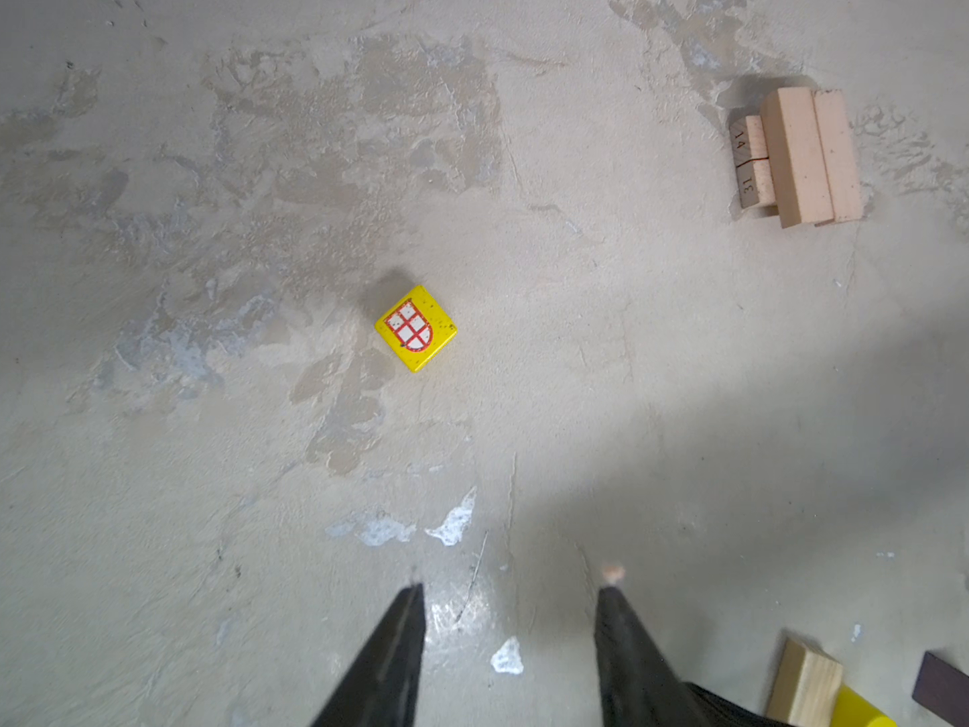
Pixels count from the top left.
[request] how much do we shift the wrist sideways to center the fingers on the dark brown block at (945,691)
A rough figure will do. Say it as you would aloud.
[reply] twenty-eight centimetres right
[request] Relative to my fingertips, how far to the side is the yellow shield-printed cube? A rough figure will do. Say it as you would aloud.
[reply] four centimetres left
[request] What distance is the dark brown block at (945,691) from the camera at? A rough figure will do. Say it as you would aloud.
[reply] twenty-nine centimetres
[request] For alignment with the dark brown block at (945,691), how much vertical motion in the tool frame does the gripper need? A rough figure will do. Say it as you would aloud.
[reply] twenty-four centimetres down
